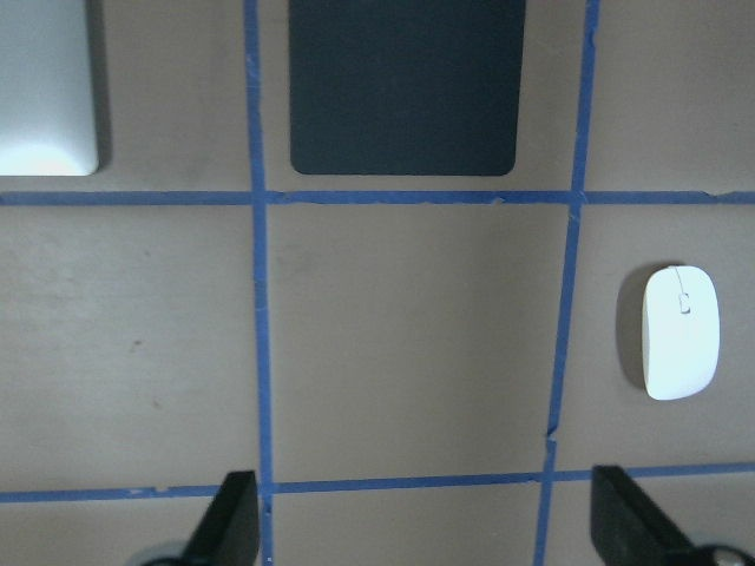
jaw alignment to the mouse ... right 0.219m, then up 0.013m
gripper approach distance the mouse ... 0.267m
